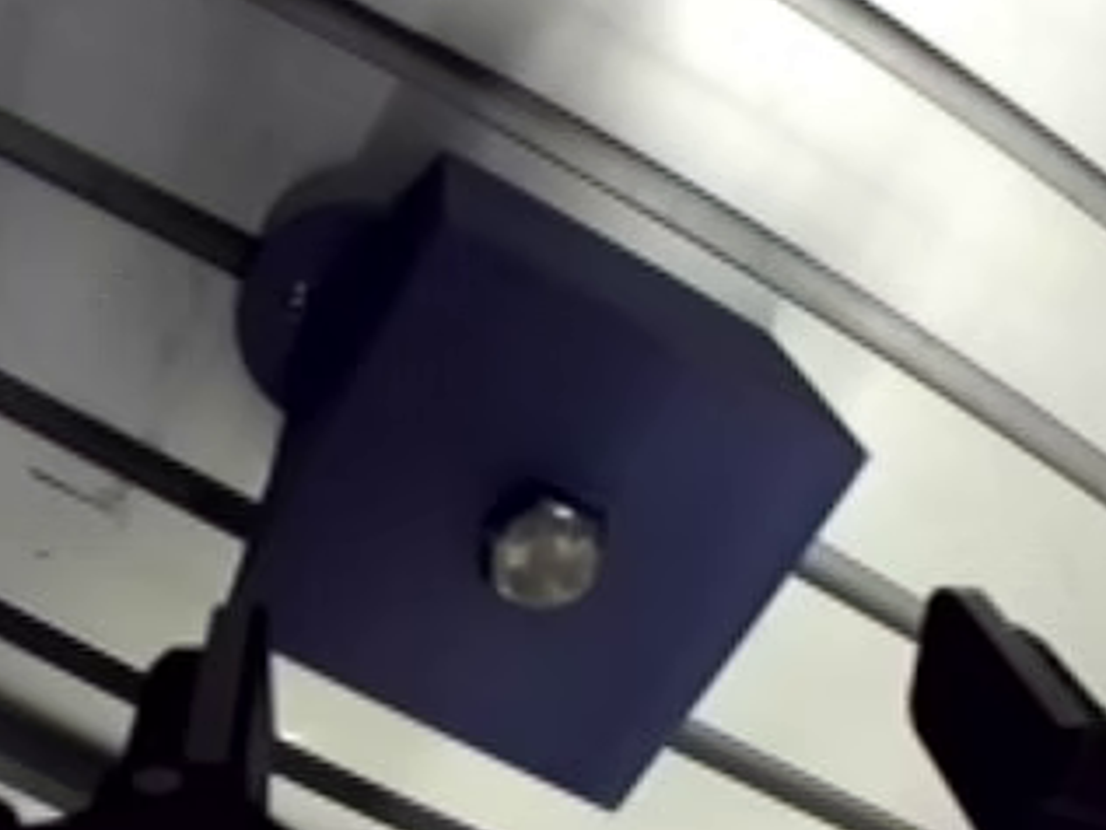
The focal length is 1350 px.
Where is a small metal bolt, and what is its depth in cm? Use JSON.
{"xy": [547, 541], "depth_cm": 19.9}
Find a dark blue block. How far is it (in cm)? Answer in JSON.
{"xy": [516, 369], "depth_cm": 19.4}
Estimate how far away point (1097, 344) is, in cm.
25.5
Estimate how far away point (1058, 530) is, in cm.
27.1
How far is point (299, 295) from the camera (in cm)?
25.2
